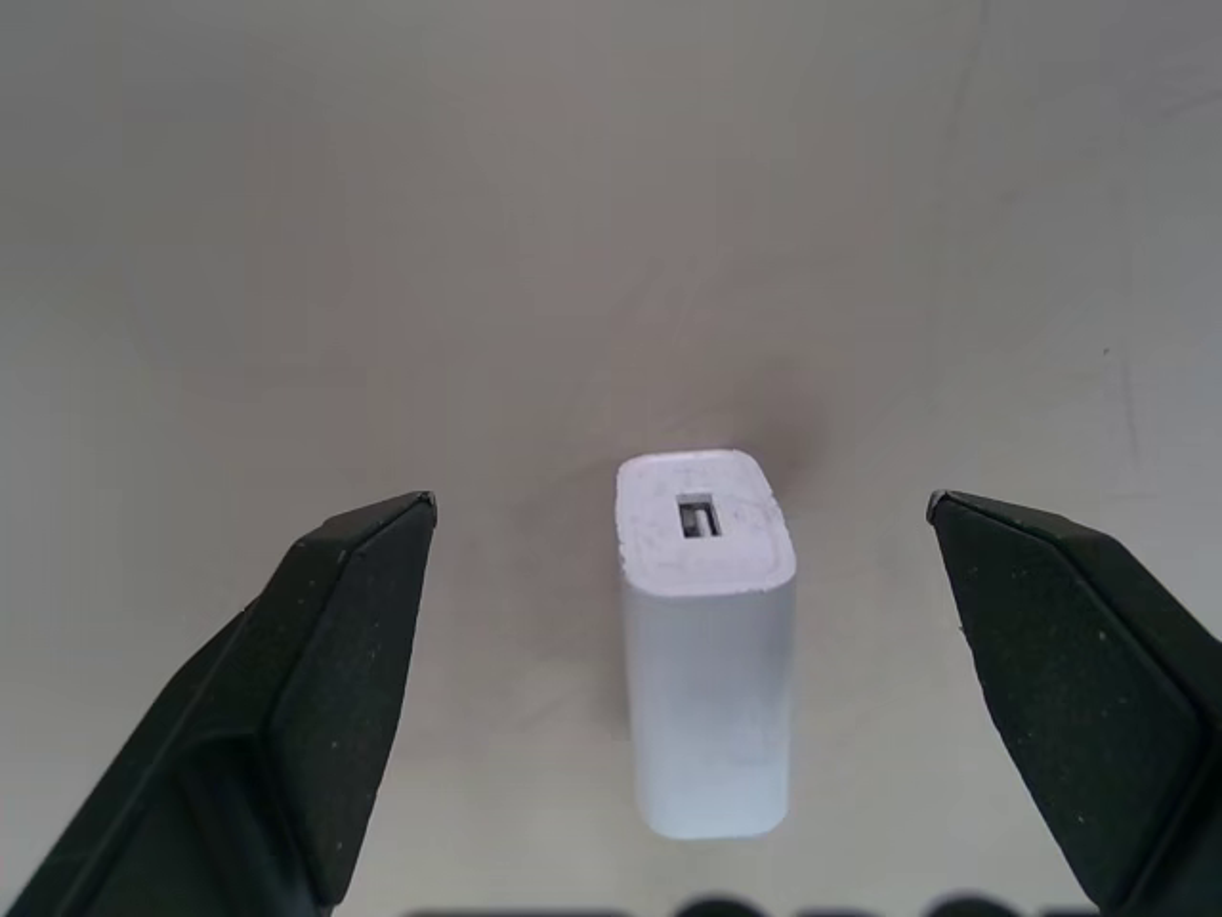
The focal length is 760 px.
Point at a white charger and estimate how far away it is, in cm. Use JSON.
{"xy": [707, 549], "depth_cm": 9.8}
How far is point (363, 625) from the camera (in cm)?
7.6
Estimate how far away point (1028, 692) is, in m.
0.081
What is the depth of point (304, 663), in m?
0.063
